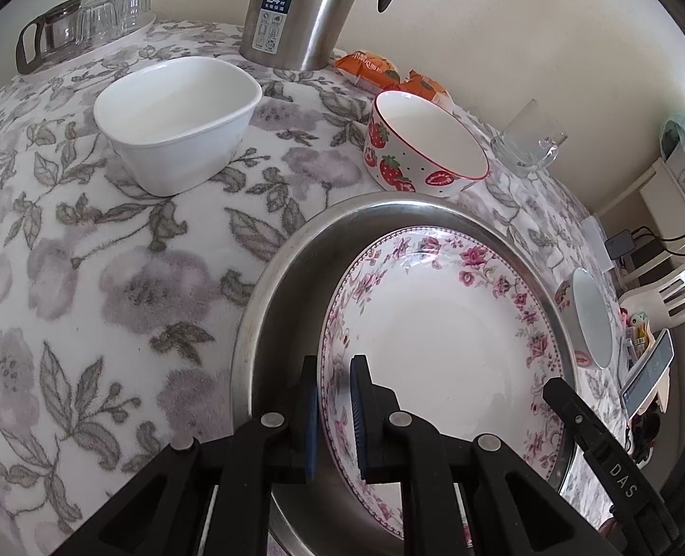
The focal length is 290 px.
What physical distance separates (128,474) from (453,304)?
0.731 ft

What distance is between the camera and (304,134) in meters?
0.240

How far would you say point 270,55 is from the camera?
0.270 meters

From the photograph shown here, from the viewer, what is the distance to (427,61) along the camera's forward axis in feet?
1.279

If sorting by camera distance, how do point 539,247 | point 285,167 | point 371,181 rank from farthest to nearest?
point 539,247
point 371,181
point 285,167

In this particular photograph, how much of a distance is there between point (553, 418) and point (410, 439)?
0.155m

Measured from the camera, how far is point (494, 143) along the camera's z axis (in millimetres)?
381

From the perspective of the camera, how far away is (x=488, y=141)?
39.1 cm

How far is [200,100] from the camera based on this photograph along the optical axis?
18.6 cm

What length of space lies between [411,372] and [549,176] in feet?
1.845

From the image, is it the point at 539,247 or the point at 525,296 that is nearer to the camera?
the point at 525,296

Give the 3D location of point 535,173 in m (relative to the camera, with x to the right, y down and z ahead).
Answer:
(0.356, -0.195, 0.425)

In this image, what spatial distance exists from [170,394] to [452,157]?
294 mm

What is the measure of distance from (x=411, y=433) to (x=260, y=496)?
0.135 ft

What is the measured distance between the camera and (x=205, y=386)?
0.133 m

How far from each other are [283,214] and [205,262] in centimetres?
6.3

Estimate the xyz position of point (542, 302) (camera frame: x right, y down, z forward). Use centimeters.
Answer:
(14.6, 1.6, 17.5)

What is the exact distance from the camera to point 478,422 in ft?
0.505

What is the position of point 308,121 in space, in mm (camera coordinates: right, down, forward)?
(-30, -147, 244)

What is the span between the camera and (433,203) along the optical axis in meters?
0.166

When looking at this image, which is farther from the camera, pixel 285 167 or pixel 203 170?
pixel 285 167

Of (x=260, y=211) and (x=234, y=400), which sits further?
(x=260, y=211)

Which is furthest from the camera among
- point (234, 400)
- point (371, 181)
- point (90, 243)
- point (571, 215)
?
point (571, 215)
